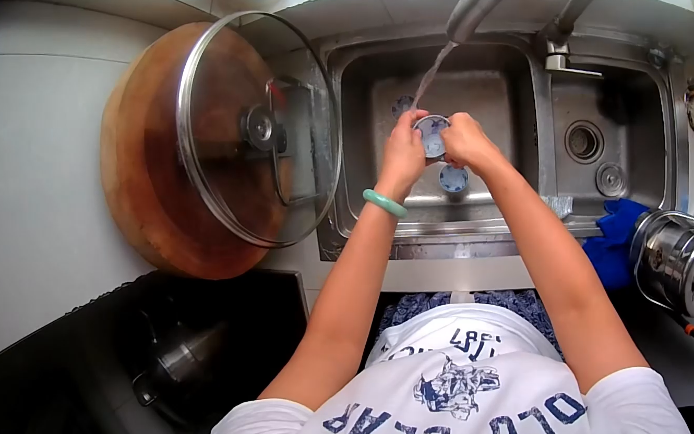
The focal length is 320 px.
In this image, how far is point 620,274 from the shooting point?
1.529 feet

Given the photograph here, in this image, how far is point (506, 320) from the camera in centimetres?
38.8

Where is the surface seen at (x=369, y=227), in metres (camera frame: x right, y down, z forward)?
(0.029, 0.013, 0.403)

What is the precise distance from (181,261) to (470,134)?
0.397m

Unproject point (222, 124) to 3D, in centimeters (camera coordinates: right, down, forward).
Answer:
(-17.7, -12.5, 40.9)

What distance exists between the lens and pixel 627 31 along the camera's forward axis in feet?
1.203

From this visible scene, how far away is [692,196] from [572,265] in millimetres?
492

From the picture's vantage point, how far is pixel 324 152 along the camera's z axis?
1.990 feet

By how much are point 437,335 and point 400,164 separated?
222 mm

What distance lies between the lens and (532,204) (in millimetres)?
325

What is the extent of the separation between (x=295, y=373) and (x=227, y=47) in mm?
449

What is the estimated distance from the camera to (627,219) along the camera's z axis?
43.7 cm

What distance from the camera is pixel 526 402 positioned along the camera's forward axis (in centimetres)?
19.9

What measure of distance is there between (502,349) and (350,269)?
0.212 metres

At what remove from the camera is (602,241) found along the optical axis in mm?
453

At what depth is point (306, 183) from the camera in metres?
0.595

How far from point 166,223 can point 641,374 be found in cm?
50.4

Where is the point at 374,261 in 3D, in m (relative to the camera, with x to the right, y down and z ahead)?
(0.034, 0.057, 0.405)
